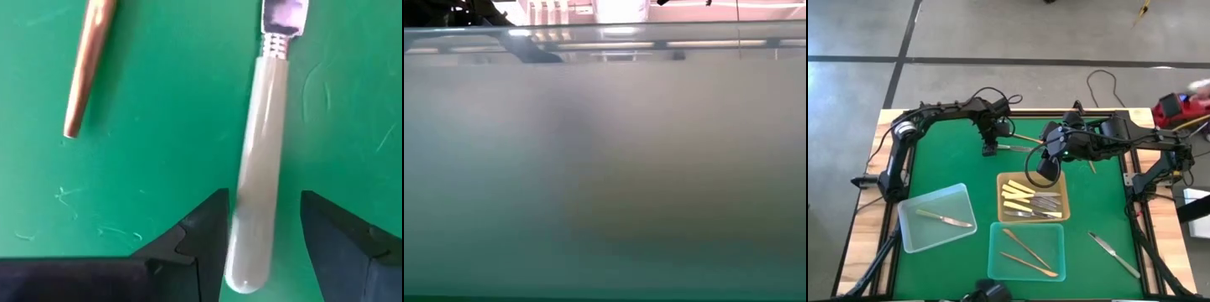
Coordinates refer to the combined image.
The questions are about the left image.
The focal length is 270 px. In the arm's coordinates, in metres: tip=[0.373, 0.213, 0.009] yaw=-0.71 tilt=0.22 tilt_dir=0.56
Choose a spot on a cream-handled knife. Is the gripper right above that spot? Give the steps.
Cream-handled knife: at (259, 184)
Spot straight below the gripper: (266, 200)
Offset right in the image ≈ -0.003 m
Offset up in the image ≈ 0.007 m
Image right, in the arm's axes = (cos(yaw), sin(yaw)) = (cos(-0.71), sin(-0.71)) = (0.758, -0.652)
Image up, in the arm's axes = (-sin(yaw), cos(yaw)) = (0.652, 0.758)
Move = offset right × image right + offset up × image up = -0.003 × (0.758, -0.652) + 0.007 × (0.652, 0.758) = (0.002, 0.007) m
New position = tip + move = (0.373, 0.213) + (0.002, 0.007) = (0.375, 0.220) m
Length of the move = √(0.002² + 0.007²) = 0.007 m
Lined up (within 0.02 m)? 0.007 < 0.02, so yes
